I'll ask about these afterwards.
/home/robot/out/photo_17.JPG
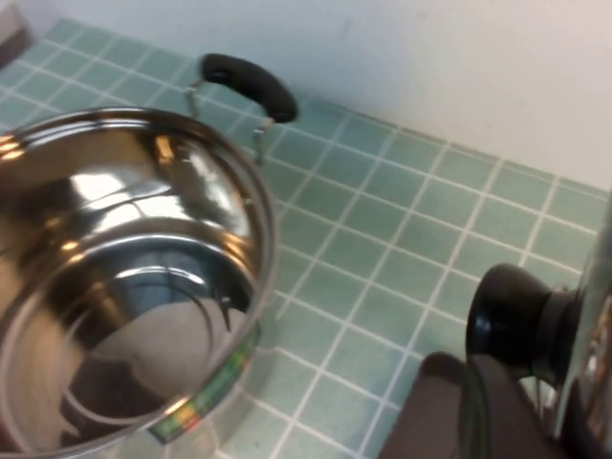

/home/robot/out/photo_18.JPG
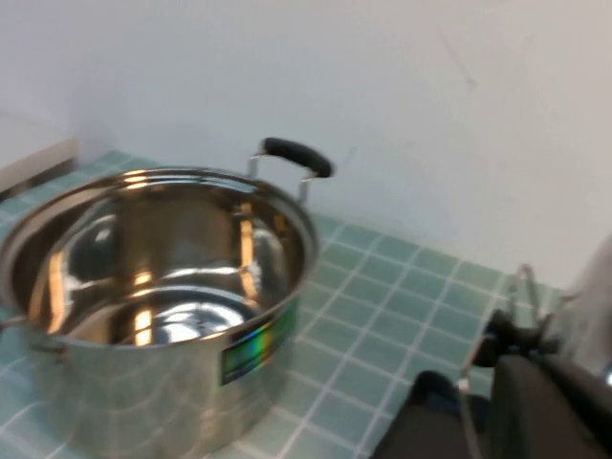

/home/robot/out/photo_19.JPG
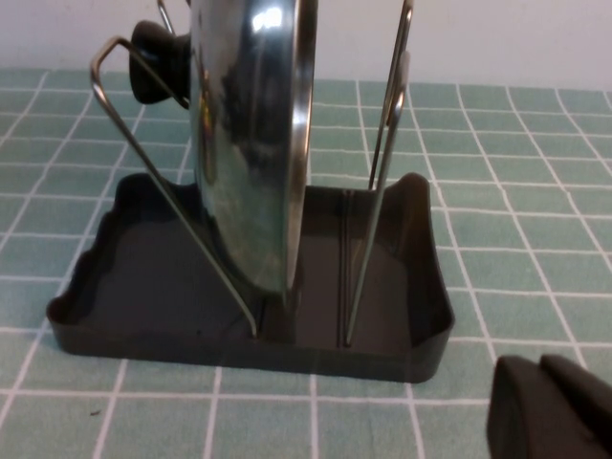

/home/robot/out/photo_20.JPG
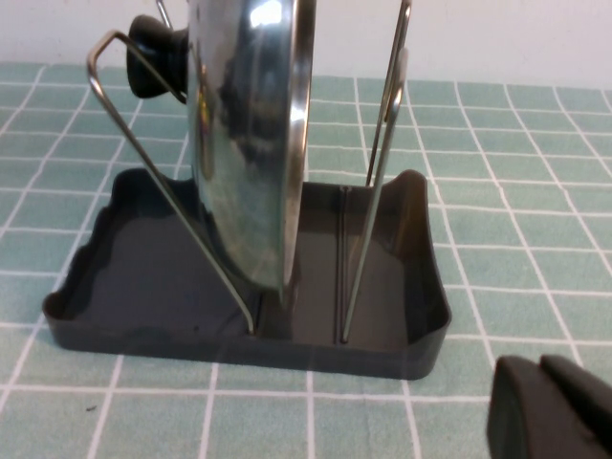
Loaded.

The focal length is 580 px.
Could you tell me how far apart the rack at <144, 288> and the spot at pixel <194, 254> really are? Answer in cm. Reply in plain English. Straight-line distance, the rack at <144, 288> to the spot at pixel <194, 254>: 4.9 cm.
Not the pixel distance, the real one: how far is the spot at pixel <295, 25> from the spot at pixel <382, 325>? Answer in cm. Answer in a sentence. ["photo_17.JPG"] A straight line from the spot at pixel <295, 25> to the spot at pixel <382, 325> would be 28.7 cm long.
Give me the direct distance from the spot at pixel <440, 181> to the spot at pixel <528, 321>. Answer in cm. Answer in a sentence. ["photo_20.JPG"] The straight-line distance between the spot at pixel <440, 181> and the spot at pixel <528, 321> is 17.6 cm.
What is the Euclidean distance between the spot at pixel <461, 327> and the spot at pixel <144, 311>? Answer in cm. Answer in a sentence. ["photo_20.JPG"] The distance of the spot at pixel <461, 327> from the spot at pixel <144, 311> is about 22.8 cm.
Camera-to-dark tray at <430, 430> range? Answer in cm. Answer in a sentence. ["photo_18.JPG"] Judging by eye, the dark tray at <430, 430> is 44.6 cm from the camera.
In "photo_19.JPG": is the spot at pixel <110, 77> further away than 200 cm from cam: Nope.
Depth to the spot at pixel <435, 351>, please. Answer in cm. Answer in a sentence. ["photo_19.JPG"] The distance from the camera to the spot at pixel <435, 351> comes out to 37.5 cm.
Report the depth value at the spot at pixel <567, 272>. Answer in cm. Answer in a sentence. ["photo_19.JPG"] Judging by eye, the spot at pixel <567, 272> is 47.9 cm from the camera.
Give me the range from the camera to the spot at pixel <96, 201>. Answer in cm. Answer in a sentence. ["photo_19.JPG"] The spot at pixel <96, 201> sits 51.0 cm from the camera.
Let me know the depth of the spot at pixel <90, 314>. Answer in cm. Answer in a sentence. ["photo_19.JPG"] Relative to the camera, the spot at pixel <90, 314> sits at a depth of 41.2 cm.
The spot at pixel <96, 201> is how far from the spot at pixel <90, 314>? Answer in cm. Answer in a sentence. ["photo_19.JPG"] The distance separating the spot at pixel <90, 314> and the spot at pixel <96, 201> is roughly 13.4 cm.
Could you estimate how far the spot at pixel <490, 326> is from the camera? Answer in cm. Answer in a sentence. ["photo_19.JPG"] The spot at pixel <490, 326> sits 42.6 cm from the camera.
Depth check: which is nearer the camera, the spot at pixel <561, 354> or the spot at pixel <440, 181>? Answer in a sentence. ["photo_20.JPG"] When the spot at pixel <561, 354> and the spot at pixel <440, 181> are compared by distance to the camera, the closer is the spot at pixel <561, 354>.
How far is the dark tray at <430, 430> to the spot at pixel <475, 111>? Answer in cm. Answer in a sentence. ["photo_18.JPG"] A string stretched from the dark tray at <430, 430> to the spot at pixel <475, 111> would measure 30.5 cm.
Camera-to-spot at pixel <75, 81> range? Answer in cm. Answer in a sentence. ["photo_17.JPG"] The estimated depth of the spot at pixel <75, 81> from the camera is 57.4 cm.
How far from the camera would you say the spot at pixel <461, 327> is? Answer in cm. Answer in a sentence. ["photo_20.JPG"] The distance between the lens and the spot at pixel <461, 327> is 42.1 cm.
